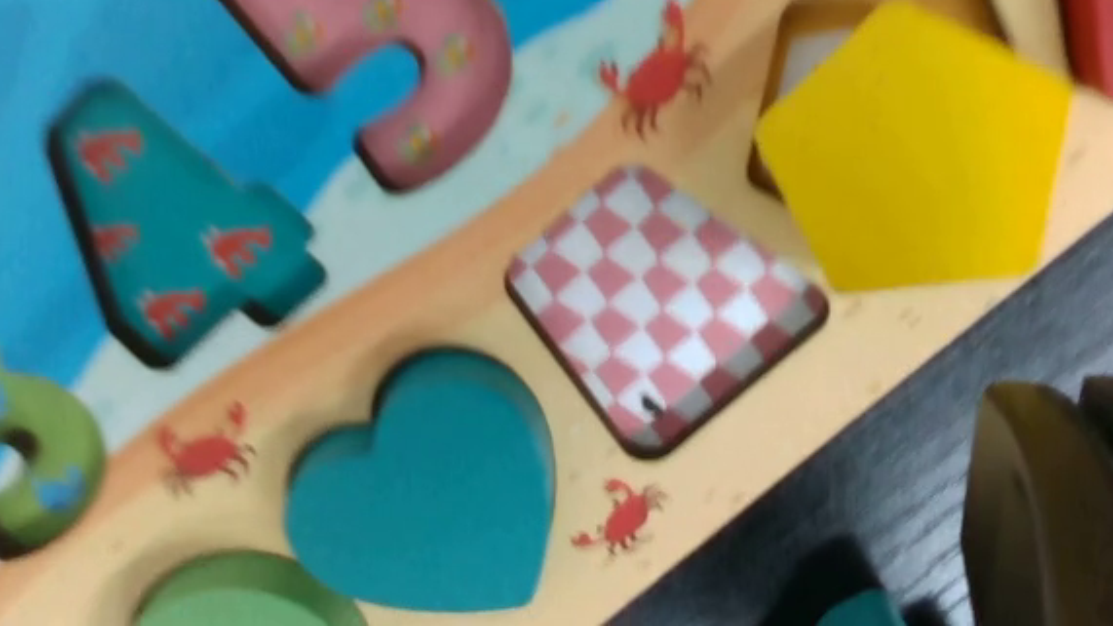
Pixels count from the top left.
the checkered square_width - 2.7 centimetres
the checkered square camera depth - 14.7 centimetres
